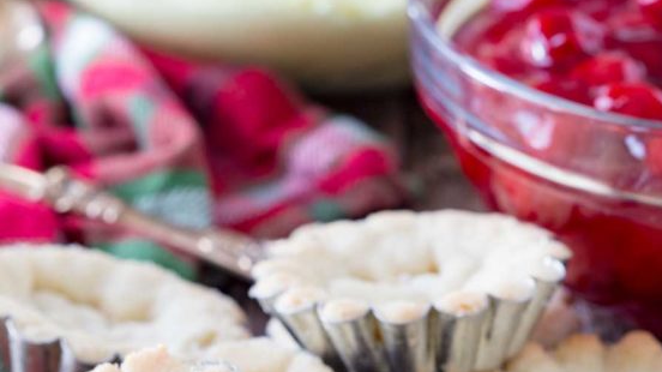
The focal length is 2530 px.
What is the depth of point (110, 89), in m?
0.739
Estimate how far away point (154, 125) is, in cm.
72.7
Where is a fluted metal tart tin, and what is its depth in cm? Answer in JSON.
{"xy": [414, 334], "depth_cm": 57.5}
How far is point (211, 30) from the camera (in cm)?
75.9
